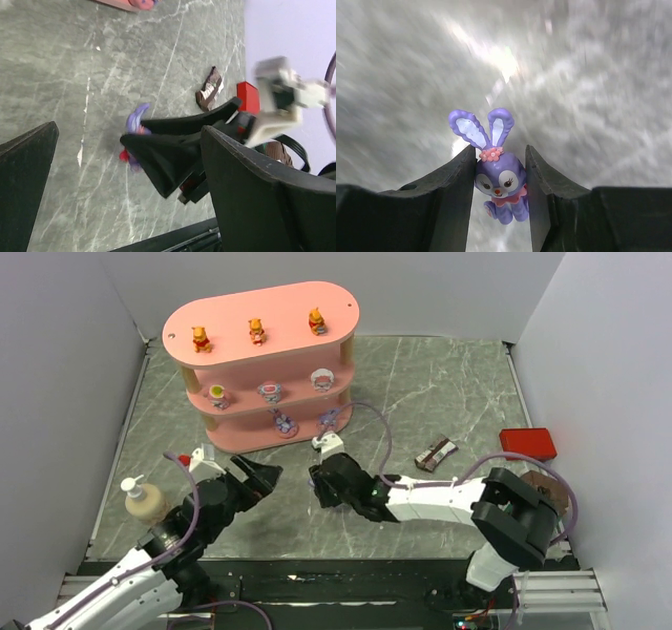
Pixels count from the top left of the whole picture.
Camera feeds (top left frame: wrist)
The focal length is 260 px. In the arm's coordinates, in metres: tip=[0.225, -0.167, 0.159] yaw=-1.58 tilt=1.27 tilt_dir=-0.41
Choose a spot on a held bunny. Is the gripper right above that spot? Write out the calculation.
Held bunny: at (137, 118)
Spot straight below the gripper: (10, 135)
Gap right in the image ≈ 0.131 m
Gap up in the image ≈ 0.026 m
Image right, in the arm's axes = (cos(yaw), sin(yaw)) = (cos(-1.58), sin(-1.58)) = (-0.009, -1.000)
Image up, in the arm's axes = (-sin(yaw), cos(yaw)) = (1.000, -0.009)
Move = gap right × image right + gap up × image up = 0.131 × (-0.009, -1.000) + 0.026 × (1.000, -0.009) = (0.025, -0.131) m
New position = tip + move = (0.225, -0.167) + (0.025, -0.131) = (0.250, -0.298) m
Distance to move = √(0.025² + (-0.131)²) = 0.133 m
Lined up (within 0.02 m)? 0.133 ≥ 0.02, so no
